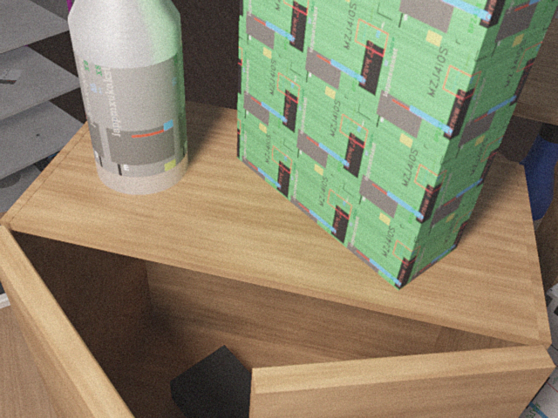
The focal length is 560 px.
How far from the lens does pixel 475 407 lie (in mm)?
315

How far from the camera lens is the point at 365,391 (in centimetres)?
28.5

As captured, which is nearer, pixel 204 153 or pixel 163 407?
pixel 204 153

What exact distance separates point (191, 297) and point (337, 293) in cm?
33.6

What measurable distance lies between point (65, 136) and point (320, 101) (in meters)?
1.62

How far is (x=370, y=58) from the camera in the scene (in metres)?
0.27

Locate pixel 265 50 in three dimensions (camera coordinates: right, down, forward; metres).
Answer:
(-0.008, -0.092, 0.327)

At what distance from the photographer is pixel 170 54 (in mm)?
318

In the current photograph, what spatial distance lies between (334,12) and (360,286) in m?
0.15

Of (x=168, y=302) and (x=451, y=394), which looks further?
(x=168, y=302)

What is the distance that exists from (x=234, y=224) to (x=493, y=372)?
17.1cm

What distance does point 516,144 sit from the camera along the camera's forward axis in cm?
254.4

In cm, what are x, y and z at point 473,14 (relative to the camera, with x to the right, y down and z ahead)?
(7.5, -7.5, 21.7)

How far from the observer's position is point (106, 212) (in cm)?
35.5

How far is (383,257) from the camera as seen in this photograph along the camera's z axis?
321mm

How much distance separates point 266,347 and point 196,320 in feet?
0.29

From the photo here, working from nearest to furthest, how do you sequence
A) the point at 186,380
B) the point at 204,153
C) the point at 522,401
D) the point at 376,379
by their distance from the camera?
1. the point at 376,379
2. the point at 522,401
3. the point at 204,153
4. the point at 186,380

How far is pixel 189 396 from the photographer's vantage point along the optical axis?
1.818ft

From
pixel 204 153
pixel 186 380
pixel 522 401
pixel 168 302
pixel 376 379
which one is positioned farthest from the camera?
pixel 168 302

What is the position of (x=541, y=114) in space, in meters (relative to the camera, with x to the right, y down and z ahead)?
(0.242, -0.087, 0.516)

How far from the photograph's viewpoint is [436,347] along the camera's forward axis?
0.57 meters

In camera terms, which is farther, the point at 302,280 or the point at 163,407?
the point at 163,407

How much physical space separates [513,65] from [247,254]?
177 millimetres
